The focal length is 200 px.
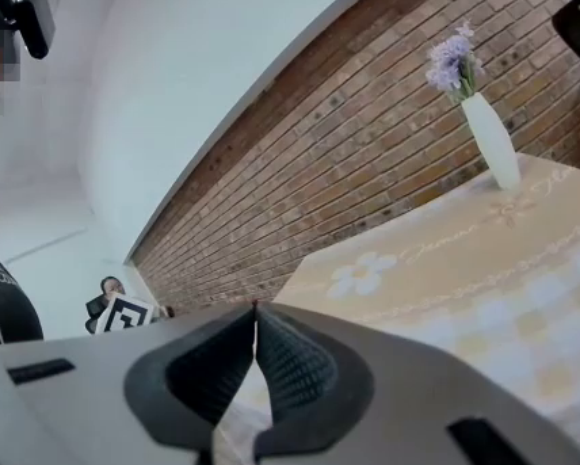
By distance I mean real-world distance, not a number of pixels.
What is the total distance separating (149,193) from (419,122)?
161.2cm

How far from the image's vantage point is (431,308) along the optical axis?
0.935 ft

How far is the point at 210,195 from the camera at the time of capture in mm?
1176

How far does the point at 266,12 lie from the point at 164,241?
186.7cm

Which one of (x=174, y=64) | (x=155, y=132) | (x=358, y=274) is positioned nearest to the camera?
(x=358, y=274)

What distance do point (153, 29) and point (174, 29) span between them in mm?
222

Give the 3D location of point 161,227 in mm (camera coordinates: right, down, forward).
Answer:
(-1137, -24, 1614)

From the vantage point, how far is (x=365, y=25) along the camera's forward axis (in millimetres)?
509

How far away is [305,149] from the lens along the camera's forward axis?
82.1 centimetres

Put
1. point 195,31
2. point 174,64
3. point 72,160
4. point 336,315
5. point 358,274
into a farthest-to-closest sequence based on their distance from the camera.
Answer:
point 72,160 → point 174,64 → point 195,31 → point 358,274 → point 336,315

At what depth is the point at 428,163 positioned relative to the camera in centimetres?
65.5

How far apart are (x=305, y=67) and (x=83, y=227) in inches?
133.42

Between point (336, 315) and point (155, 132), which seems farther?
point (155, 132)

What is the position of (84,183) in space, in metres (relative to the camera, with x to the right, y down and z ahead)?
(-2.970, -0.626, 2.037)

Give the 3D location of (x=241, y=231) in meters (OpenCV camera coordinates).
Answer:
(-0.278, -0.005, 1.174)

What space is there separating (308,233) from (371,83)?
0.68 metres

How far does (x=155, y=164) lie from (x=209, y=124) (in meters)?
0.59

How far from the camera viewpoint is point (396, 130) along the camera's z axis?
2.144ft

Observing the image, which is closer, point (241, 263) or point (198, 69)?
point (198, 69)

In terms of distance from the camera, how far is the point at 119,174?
137.7 centimetres

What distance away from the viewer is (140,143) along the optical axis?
1.08 meters

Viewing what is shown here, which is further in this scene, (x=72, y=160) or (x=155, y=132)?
(x=72, y=160)

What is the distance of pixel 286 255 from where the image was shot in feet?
3.61
